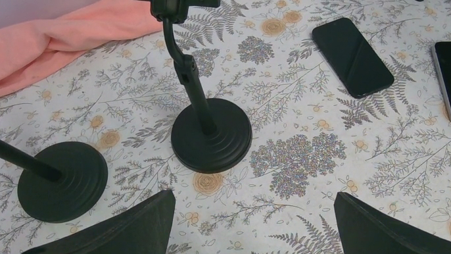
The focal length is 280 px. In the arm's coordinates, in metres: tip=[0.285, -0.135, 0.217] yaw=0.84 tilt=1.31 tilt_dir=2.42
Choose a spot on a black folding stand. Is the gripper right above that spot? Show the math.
Black folding stand: at (64, 177)
Spot straight below the gripper: (264, 249)
Gap right in the image ≈ -0.261 m
Gap up in the image ≈ 0.087 m
Image right, in the arm's axes = (cos(yaw), sin(yaw)) = (cos(0.84), sin(0.84)) = (0.667, 0.745)
Image up, in the arm's axes = (-sin(yaw), cos(yaw)) = (-0.745, 0.667)
Move = gap right * image right + gap up * image up = -0.261 * (0.667, 0.745) + 0.087 * (-0.745, 0.667) = (-0.239, -0.136) m
Goal = tip + move = (0.285, -0.135) + (-0.239, -0.136) = (0.046, -0.271) m
Distance to move = sqrt((-0.239)^2 + (-0.136)^2) = 0.275 m
Lined up (within 0.02 m)? 0.275 >= 0.02, so no
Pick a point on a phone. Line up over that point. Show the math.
Phone: at (359, 68)
Spot straight below the gripper: (264, 249)
Gap right in the image ≈ 0.147 m
Gap up in the image ≈ 0.262 m
Image right, in the arm's axes = (cos(yaw), sin(yaw)) = (cos(0.84), sin(0.84)) = (0.667, 0.745)
Image up, in the arm's axes = (-sin(yaw), cos(yaw)) = (-0.745, 0.667)
Move = gap right * image right + gap up * image up = 0.147 * (0.667, 0.745) + 0.262 * (-0.745, 0.667) = (-0.097, 0.284) m
Goal = tip + move = (0.285, -0.135) + (-0.097, 0.284) = (0.188, 0.149) m
Distance to move = sqrt((-0.097)^2 + 0.284^2) = 0.300 m
Lined up to begin with (within 0.02 m)? 0.300 >= 0.02, so no
